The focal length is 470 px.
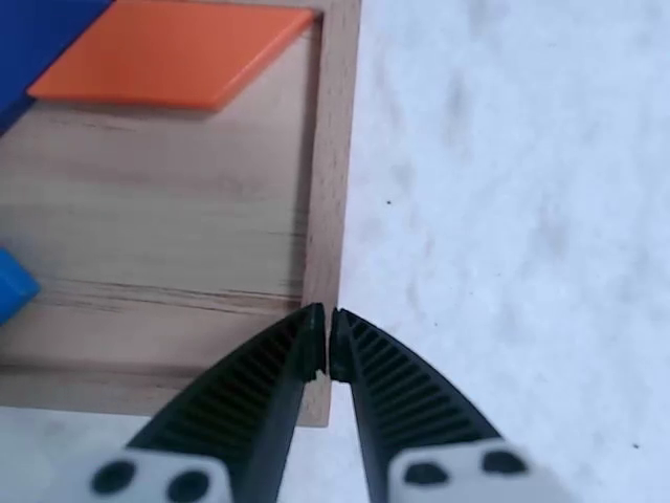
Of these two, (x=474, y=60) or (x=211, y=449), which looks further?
(x=474, y=60)

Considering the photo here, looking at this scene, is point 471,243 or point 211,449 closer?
point 211,449

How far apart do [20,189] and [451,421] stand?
0.414 feet

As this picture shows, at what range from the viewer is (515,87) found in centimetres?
13.0

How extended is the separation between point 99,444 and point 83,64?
0.11 meters

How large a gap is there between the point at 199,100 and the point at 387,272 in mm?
69

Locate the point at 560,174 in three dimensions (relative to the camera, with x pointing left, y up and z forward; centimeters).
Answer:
(-6.0, 2.2, 13.3)

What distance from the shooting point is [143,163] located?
12.9 centimetres

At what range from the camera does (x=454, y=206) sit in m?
0.13

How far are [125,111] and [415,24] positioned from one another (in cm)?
8.1

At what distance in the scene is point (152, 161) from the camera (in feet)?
0.42

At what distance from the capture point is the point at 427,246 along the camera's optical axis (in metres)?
0.14

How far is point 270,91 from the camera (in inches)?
5.04

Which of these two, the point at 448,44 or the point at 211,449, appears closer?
the point at 211,449

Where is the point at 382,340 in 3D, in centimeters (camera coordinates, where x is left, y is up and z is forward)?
(-0.8, -2.0, 10.9)

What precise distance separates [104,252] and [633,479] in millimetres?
172

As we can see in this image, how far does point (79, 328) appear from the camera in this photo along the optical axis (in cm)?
13.5

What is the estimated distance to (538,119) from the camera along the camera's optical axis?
0.430 ft

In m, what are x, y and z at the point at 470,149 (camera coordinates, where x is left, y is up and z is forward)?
(-0.034, 0.029, 0.132)

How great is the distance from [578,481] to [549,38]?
0.13 m

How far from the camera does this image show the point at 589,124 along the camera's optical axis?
132 millimetres
